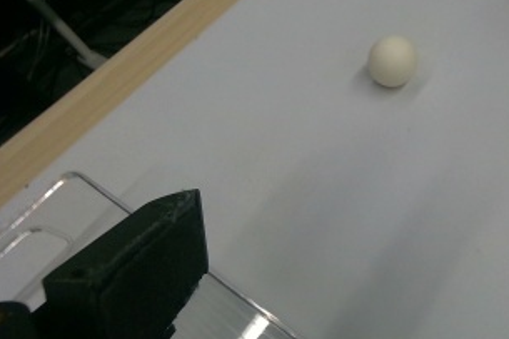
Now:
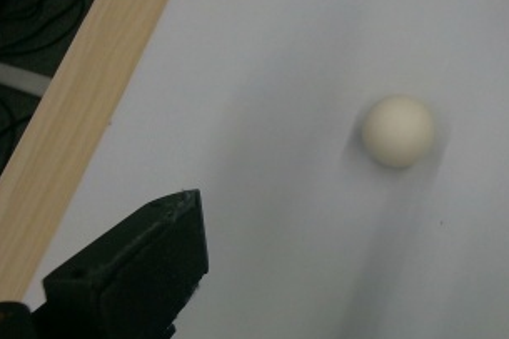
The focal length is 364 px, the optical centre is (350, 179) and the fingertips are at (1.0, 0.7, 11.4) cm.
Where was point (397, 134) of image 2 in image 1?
[390, 58]
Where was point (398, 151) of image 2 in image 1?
[387, 69]
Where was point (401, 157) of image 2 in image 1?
[389, 75]
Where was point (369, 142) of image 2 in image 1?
[370, 67]
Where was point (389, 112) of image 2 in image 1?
[385, 44]
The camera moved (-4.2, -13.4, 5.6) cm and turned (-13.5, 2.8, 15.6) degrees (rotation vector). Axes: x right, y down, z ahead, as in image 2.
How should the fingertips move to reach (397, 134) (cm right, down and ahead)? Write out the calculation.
Same point in image 1: (390, 58)
Lens distortion: small
Without the rotation = (390, 58) rotated by (13.5, -2.8, -15.6) degrees = (325, -51)
Shift in y = -51 - 134 = -185 px
Pixels from centre = -51 - 179 = -230 px
Depth = (focal length * move down - pixels from centre * move ahead) / shift = (364 * (-13.4) - (-230) * 5.6) / (-185) = (-4877.6 - (-1288)) / (-185) = -3589.6 / (-185) = 19.4 cm
Right of the camera = (x - centre x) * depth / focal length = (397 - 350) * 19.4 / 364 = 2.5 cm
Down from the camera = (y - centre y) * depth / focal length = (134 - 179) * 19.4 / 364 = -2.4 cm
Offset = (right, down, depth) - fingertips = (2.5, -2.4, 19.4) - (1.0, 0.7, 11.4) = (1.5, -3.1, 8.0) cm
If I closed now, would that point be between the fingertips? no
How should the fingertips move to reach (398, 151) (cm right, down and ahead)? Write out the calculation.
Same point in image 1: (387, 69)
Lens distortion: small
Without the rotation = (387, 69) rotated by (13.5, -2.8, -15.6) degrees = (326, -37)
Shift in y = -37 - 151 = -188 px
Pixels from centre = -37 - 179 = -216 px
Depth = (focal length * move down - pixels from centre * move ahead) / shift = (364 * (-13.4) - (-216) * 5.6) / (-188) = (-4877.6 - (-1209.6)) / (-188) = -3668 / (-188) = 19.5 cm
Right of the camera = (x - centre x) * depth / focal length = (398 - 350) * 19.5 / 364 = 2.6 cm
Down from the camera = (y - centre y) * depth / focal length = (151 - 179) * 19.5 / 364 = -1.5 cm
Offset = (right, down, depth) - fingertips = (2.6, -1.5, 19.5) - (1.0, 0.7, 11.4) = (1.6, -2.2, 8.1) cm
If I closed now, would that point be between the fingertips? no
